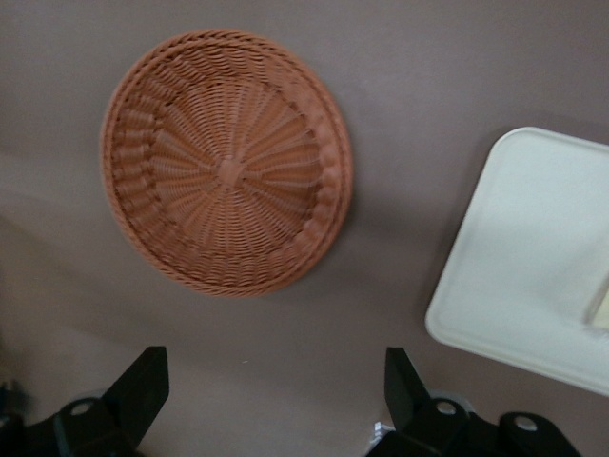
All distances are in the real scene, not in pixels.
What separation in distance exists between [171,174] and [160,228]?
0.071 meters

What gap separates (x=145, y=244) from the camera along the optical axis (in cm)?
45.2

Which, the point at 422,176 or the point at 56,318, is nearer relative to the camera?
the point at 422,176

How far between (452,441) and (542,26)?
0.420 m

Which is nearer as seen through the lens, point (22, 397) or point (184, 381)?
point (184, 381)

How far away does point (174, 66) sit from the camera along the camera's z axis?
40.2 cm

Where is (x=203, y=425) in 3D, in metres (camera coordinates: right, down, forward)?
(-0.164, 0.302, 0.578)

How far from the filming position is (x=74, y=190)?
20.21 inches

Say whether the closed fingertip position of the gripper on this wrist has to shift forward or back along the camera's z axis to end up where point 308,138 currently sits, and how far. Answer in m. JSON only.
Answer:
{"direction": "forward", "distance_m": 0.260}

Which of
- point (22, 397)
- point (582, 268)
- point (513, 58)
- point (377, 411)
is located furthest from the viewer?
point (22, 397)

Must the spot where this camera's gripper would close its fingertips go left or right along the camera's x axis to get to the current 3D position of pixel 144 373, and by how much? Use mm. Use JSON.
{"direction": "left", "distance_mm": 44}

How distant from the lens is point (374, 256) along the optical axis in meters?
0.454

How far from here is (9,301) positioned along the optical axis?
23.16 inches

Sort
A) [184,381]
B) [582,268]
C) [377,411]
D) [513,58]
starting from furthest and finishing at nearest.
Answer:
[184,381] > [377,411] > [582,268] > [513,58]

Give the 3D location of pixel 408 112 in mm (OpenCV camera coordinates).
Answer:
(112, -133, 405)

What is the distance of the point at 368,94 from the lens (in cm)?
40.7

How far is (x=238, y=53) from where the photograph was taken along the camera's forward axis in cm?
38.4

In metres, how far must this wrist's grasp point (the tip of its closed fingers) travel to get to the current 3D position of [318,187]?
0.290

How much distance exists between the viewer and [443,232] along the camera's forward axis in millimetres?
431

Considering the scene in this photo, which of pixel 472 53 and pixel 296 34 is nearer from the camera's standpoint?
pixel 472 53

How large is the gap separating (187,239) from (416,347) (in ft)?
1.076

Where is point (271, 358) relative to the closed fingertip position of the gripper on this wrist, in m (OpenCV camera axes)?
(-0.038, 0.124, 0.358)

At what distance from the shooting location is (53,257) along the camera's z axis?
55.0 cm

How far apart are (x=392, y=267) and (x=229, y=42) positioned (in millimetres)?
308

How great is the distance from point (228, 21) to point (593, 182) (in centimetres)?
43.2

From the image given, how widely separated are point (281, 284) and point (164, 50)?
282mm

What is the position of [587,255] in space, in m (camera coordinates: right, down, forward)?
(0.309, 0.024, 0.404)
